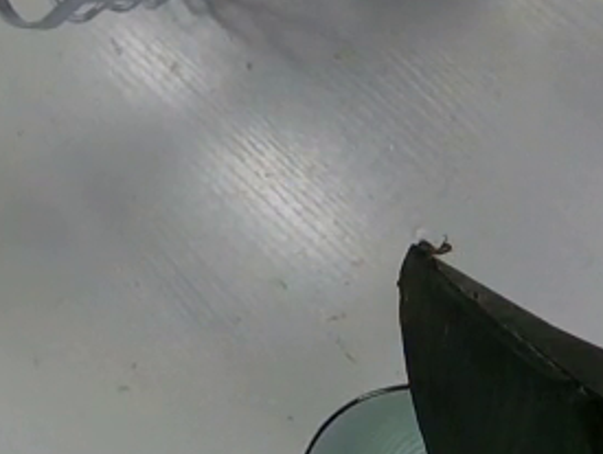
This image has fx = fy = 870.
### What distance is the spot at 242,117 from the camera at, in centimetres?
Approximately 41.0 centimetres.

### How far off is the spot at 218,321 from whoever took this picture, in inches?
Approximately 16.7 inches.

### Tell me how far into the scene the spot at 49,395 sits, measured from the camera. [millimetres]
Approximately 469 millimetres.

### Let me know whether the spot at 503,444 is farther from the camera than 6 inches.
Nope.

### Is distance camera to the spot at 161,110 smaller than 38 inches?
Yep.

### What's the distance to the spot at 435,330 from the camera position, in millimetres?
Approximately 132 millimetres.

